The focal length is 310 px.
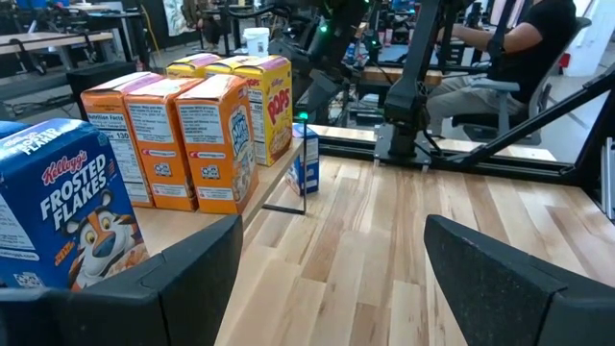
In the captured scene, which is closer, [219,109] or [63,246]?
[63,246]

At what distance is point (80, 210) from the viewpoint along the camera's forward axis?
0.19 meters

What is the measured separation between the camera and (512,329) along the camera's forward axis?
68 mm

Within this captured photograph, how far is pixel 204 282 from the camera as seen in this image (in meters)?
0.08

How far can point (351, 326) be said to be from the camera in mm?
373

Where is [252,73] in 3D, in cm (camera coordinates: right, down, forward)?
(-6.3, -11.3, 34.3)

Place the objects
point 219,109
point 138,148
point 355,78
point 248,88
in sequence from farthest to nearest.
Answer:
point 355,78 > point 248,88 > point 138,148 > point 219,109

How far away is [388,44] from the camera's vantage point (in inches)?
88.43

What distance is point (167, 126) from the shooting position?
271 mm

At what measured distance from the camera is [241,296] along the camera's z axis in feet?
1.34

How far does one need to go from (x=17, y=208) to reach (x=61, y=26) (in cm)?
445.8

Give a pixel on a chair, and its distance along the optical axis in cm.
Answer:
[498, 85], 142.5 cm

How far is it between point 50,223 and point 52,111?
3935 millimetres

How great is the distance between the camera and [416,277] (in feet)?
1.44

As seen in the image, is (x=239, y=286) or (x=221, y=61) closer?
(x=221, y=61)

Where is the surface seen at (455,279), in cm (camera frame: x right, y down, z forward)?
(4.2, 3.0, 8.8)

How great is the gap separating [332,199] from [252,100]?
302mm

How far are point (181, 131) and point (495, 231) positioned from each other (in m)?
0.51
